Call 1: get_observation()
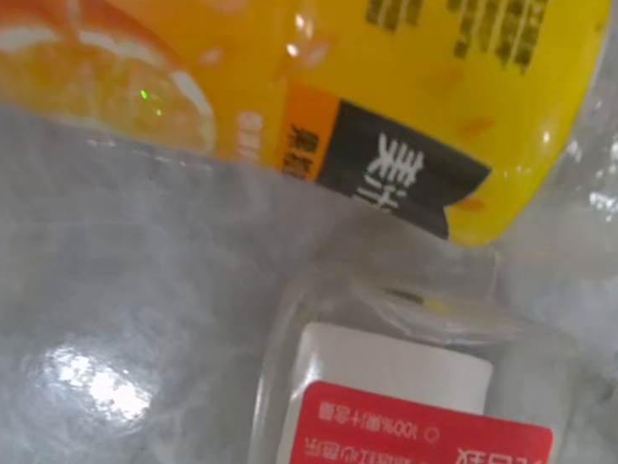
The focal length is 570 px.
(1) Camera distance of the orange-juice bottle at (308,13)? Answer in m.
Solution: 0.089m
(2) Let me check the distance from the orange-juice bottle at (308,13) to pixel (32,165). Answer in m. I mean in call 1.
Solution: 0.086m
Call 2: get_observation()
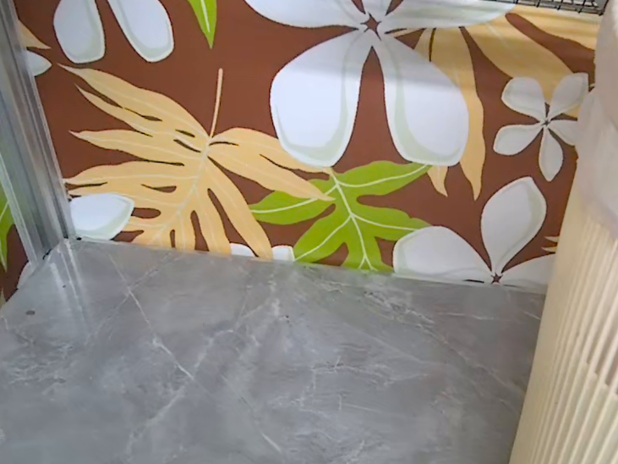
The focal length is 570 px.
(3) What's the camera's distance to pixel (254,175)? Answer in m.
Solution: 0.603m
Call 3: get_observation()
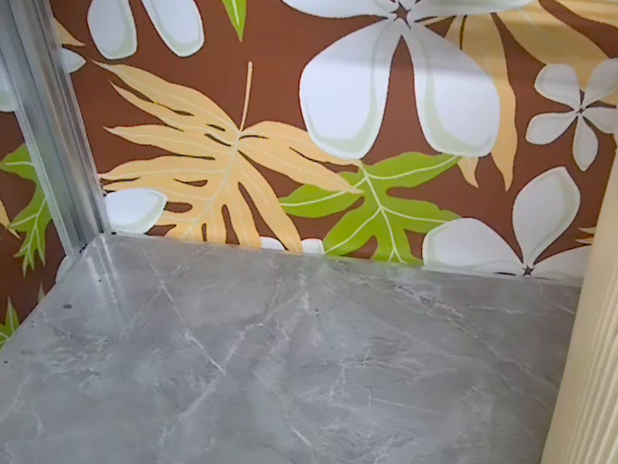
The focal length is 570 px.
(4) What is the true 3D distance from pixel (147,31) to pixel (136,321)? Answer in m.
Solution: 0.236m
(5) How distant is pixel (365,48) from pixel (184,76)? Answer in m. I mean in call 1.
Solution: 0.028m
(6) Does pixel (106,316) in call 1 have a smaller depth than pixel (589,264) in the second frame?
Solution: yes
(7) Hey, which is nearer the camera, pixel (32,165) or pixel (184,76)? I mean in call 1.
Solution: pixel (184,76)
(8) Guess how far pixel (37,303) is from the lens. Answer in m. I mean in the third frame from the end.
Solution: 0.147m
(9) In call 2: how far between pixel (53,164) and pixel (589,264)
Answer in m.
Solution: 0.557m
